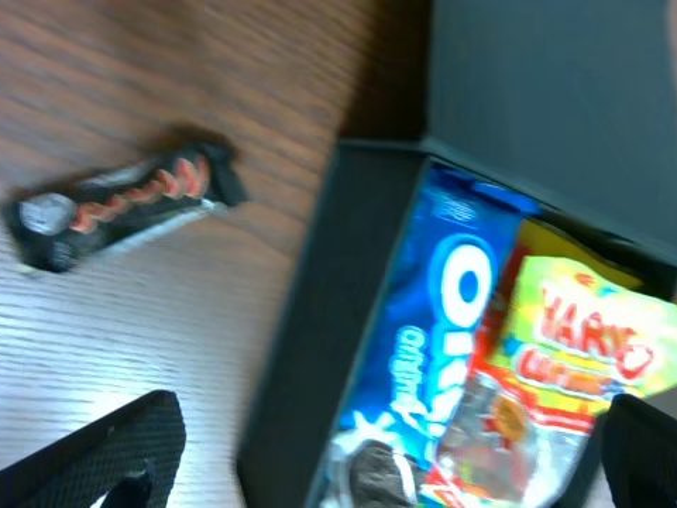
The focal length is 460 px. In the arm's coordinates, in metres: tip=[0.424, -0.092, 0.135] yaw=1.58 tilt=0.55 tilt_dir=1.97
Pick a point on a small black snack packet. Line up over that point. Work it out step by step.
Small black snack packet: pixel (92, 213)
Spot straight below the gripper: (234, 257)
Gap right in the image ≈ -0.054 m
Gap up in the image ≈ 0.026 m
Image right, in the arm's axes = (cos(yaw), sin(yaw)) = (cos(1.58), sin(1.58)) = (-0.009, 1.000)
Image up, in the arm's axes = (-sin(yaw), cos(yaw)) = (-1.000, -0.009)
Move = gap right · image right + gap up · image up = -0.054 · (-0.009, 1.000) + 0.026 · (-1.000, -0.009) = (-0.026, -0.054) m
Goal = tip + move = (0.424, -0.092) + (-0.026, -0.054) = (0.398, -0.146) m
Length of the move = √((-0.026)² + (-0.054)²) = 0.060 m
Already lined up (within 0.02 m)? 0.060 ≥ 0.02, so no
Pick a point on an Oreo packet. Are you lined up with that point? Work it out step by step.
Oreo packet: pixel (471, 212)
Spot straight below the gripper: (234, 257)
Gap right in the image ≈ 0.073 m
Gap up in the image ≈ 0.028 m
Image right, in the arm's axes = (cos(yaw), sin(yaw)) = (cos(1.58), sin(1.58)) = (-0.009, 1.000)
Image up, in the arm's axes = (-sin(yaw), cos(yaw)) = (-1.000, -0.009)
Move = gap right · image right + gap up · image up = 0.073 · (-0.009, 1.000) + 0.028 · (-1.000, -0.009) = (-0.029, 0.073) m
Goal = tip + move = (0.424, -0.092) + (-0.029, 0.073) = (0.395, -0.019) m
Length of the move = √((-0.029)² + 0.073²) = 0.079 m
Lined up (within 0.02 m)? 0.079 ≥ 0.02, so no
